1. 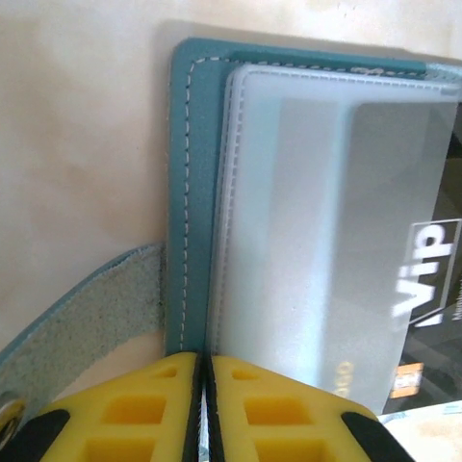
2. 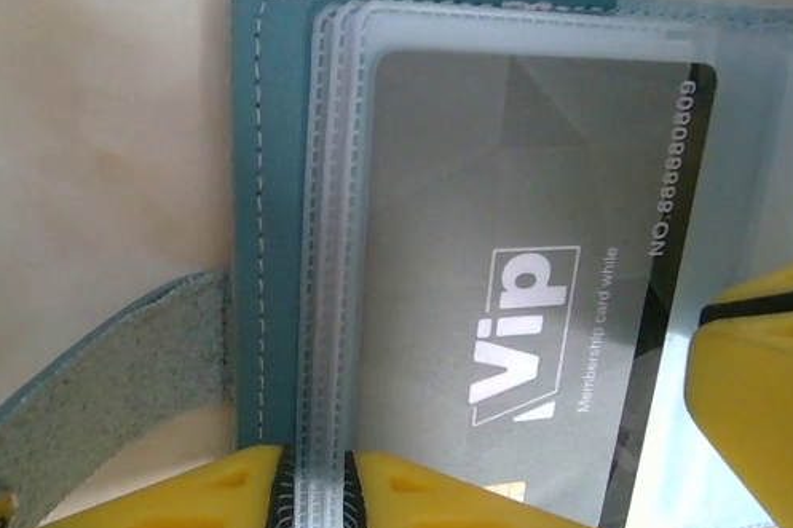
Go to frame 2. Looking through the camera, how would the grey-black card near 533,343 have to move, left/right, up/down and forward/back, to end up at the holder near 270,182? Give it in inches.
1.6 in left, 0.9 in up, 0.6 in back.
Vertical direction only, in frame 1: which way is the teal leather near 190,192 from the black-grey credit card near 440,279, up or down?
Up.
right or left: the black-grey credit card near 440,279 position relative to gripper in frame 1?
Right.
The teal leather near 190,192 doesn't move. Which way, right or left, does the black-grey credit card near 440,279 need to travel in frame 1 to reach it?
Left.
